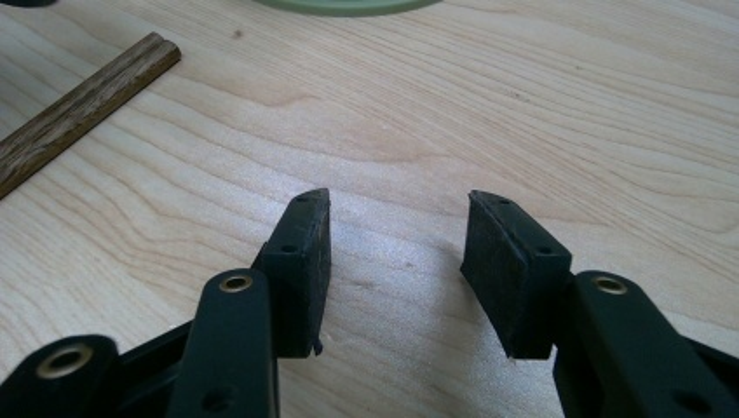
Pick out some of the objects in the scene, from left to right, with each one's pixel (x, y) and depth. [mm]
brown wooden stick: [23, 152]; 120 mm
black object: [223, 361]; 59 mm
black object: [617, 356]; 59 mm

